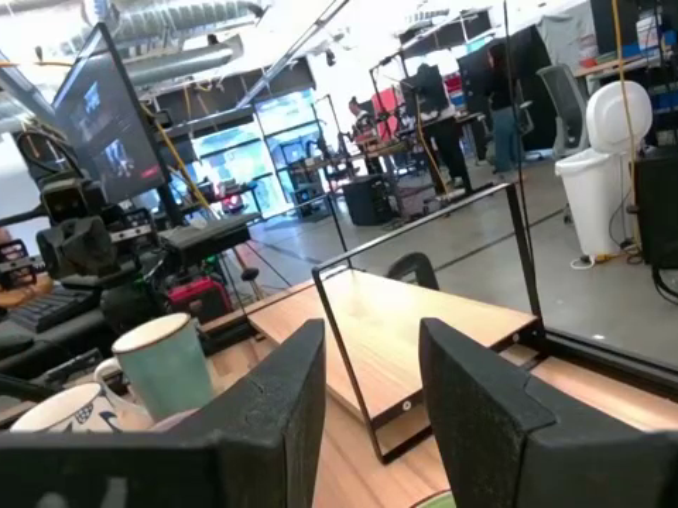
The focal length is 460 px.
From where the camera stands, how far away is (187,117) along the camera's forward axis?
16.521 feet

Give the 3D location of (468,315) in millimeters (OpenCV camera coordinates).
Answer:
(139, 66, 492)

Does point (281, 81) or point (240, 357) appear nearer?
point (240, 357)

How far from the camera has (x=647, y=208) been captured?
2.198 meters

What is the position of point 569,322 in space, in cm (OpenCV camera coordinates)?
(107.0, 31.8, 211.6)

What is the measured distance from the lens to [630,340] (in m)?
1.838

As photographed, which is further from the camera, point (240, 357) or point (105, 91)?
point (105, 91)

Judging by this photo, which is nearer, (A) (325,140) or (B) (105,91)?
(B) (105,91)

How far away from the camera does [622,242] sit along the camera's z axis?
2.634 metres

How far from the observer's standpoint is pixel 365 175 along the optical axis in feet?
16.099

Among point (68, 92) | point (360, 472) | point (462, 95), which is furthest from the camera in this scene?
point (462, 95)

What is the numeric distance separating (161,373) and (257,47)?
5083 millimetres

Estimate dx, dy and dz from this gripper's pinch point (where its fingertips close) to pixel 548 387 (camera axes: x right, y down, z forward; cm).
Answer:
(2.3, 0.1, -3.8)

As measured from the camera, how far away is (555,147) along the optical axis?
3.425 m

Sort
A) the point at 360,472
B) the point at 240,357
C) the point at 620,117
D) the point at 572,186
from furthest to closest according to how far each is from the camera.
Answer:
the point at 572,186
the point at 620,117
the point at 240,357
the point at 360,472

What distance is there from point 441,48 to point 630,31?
2.239m

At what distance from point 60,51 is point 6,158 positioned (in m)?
1.197

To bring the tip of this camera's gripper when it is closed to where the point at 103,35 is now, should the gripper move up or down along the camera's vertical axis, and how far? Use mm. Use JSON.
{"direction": "up", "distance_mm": 474}

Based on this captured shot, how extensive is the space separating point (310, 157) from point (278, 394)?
5.282 metres

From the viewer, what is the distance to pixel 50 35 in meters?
3.505

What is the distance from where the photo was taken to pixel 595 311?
214.2 cm

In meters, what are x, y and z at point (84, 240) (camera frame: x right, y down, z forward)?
(-0.290, -0.015, 0.514)

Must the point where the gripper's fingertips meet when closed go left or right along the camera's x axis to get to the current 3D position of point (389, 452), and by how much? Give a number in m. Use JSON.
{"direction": "right", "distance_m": 0.032}

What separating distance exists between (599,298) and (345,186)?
3.097 m

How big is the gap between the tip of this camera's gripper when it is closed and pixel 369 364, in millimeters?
359

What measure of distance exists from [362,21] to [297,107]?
3.862ft

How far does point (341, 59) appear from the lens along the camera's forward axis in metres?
5.200
